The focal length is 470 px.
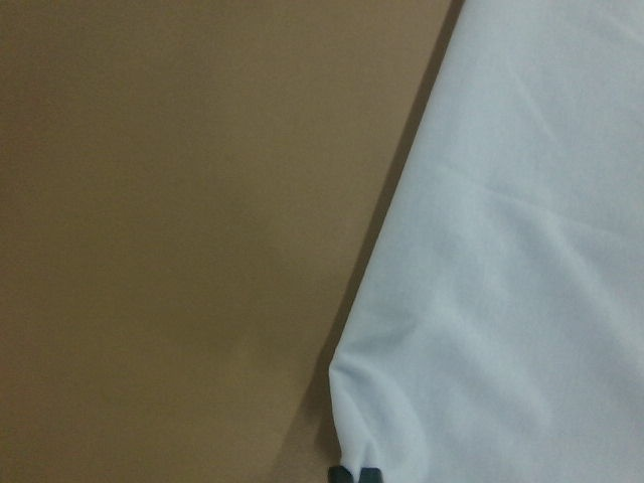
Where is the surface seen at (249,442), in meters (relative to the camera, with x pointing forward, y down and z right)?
(0.182, 0.077, -0.029)

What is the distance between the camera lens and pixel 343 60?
189mm

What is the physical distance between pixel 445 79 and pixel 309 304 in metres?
0.108

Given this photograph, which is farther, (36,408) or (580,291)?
(580,291)

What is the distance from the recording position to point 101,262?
17.8cm

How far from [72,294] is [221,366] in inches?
2.45

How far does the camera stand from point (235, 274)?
18.3 centimetres

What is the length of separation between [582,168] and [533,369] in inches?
3.44

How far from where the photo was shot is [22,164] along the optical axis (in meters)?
0.175

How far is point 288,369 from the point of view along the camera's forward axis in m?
0.184

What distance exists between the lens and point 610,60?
20.0 cm

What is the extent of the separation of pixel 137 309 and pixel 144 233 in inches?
1.14

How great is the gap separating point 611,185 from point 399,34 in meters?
0.110

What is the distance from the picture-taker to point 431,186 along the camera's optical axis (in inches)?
7.54

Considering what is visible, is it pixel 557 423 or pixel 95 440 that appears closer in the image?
pixel 95 440

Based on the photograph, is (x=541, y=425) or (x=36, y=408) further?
(x=541, y=425)

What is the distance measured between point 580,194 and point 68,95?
209mm

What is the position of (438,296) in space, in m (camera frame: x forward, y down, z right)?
(0.193, 0.021, 0.048)

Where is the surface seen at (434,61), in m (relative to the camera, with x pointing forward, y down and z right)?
(0.194, -0.075, 0.046)

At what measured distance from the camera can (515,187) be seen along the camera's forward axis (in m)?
0.195

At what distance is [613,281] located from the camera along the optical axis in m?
0.198
